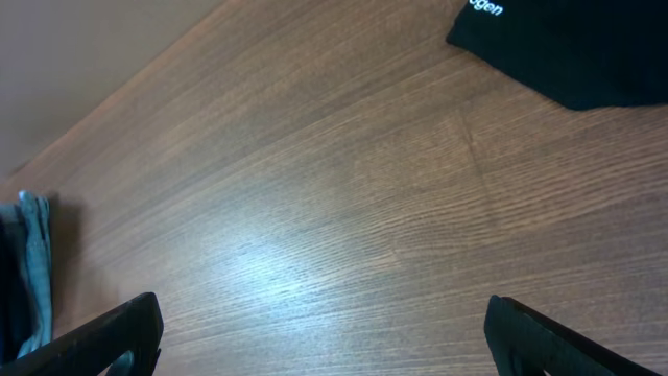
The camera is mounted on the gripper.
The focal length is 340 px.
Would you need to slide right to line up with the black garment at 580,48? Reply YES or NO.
YES
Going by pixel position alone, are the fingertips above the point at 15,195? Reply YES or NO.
NO
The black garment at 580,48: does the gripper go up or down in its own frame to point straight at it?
up
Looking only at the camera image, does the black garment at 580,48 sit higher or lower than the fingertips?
higher
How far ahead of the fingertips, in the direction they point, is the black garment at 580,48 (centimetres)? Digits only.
16.3
